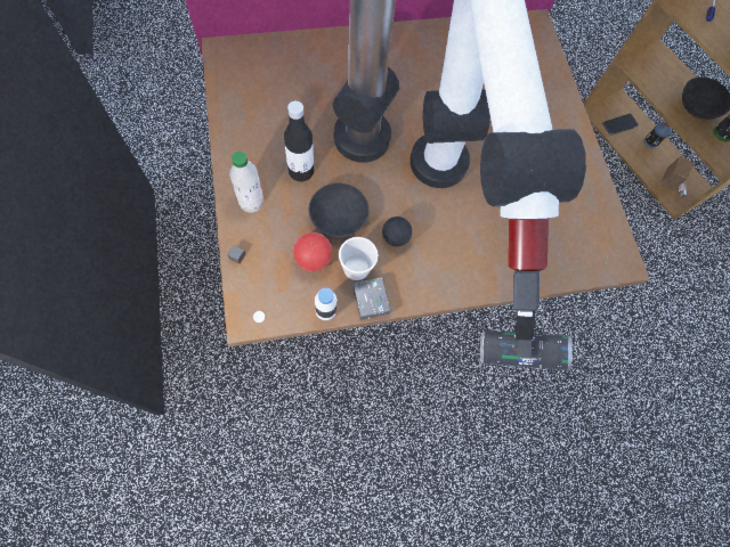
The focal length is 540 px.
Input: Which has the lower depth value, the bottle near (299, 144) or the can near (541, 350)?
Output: the can
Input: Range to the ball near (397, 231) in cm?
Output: 114.9 cm
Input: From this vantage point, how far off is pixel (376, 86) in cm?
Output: 107.4 cm
